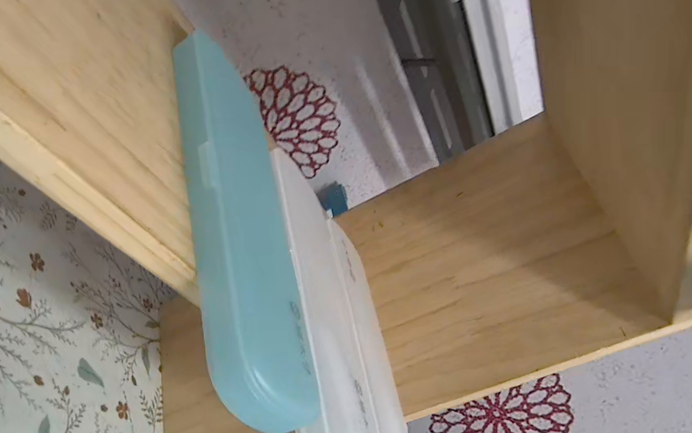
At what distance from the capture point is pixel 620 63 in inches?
11.40

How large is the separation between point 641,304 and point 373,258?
20.2 cm

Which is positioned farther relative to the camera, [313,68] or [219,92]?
[313,68]

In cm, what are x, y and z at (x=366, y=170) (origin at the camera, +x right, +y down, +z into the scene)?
(1.9, -4.8, 70.8)

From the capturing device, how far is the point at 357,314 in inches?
15.06

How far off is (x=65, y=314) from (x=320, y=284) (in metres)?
0.233

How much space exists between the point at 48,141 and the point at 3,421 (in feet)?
0.832

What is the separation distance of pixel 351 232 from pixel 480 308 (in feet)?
0.452

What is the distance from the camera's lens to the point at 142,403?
460 mm

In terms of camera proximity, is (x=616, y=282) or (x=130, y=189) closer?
(x=130, y=189)

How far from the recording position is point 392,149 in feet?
2.285

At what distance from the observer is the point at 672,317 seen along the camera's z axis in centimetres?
36.2

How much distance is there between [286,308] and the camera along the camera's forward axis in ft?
0.857

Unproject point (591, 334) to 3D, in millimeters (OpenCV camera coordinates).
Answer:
(164, 78, 385)

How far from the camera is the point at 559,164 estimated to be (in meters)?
0.453

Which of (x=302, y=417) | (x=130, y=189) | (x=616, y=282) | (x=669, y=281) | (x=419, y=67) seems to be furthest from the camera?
(x=419, y=67)

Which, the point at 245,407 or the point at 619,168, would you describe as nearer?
the point at 245,407

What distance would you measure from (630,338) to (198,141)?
30.1cm

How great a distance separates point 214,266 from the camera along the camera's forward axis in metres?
0.227

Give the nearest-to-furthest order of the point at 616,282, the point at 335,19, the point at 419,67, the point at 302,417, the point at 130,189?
the point at 130,189
the point at 302,417
the point at 616,282
the point at 419,67
the point at 335,19

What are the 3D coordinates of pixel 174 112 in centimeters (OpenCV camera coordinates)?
(-8.9, -4.8, 27.7)

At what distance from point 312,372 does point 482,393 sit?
0.194 meters

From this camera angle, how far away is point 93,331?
1.448 feet
